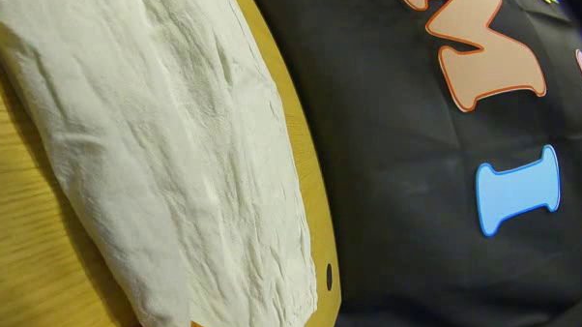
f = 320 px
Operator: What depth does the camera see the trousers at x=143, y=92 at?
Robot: The depth is 14.4 centimetres.
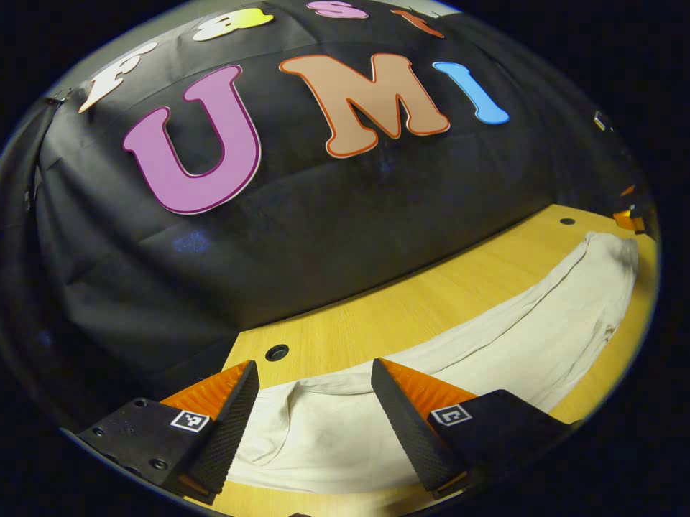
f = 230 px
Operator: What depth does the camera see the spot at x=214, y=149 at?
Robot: The depth is 32.6 centimetres.
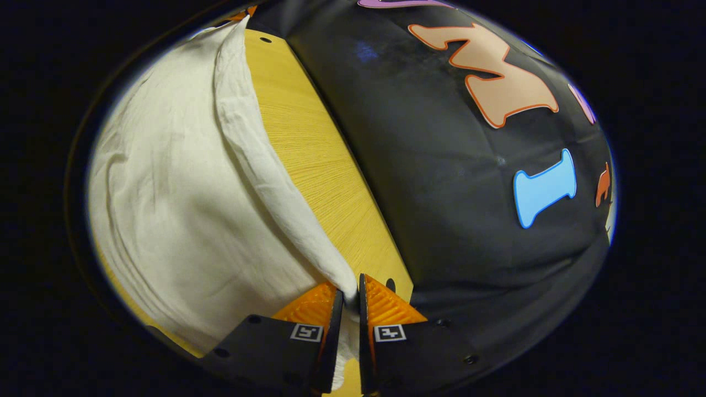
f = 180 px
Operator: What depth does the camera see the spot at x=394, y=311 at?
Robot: The depth is 8.0 centimetres.
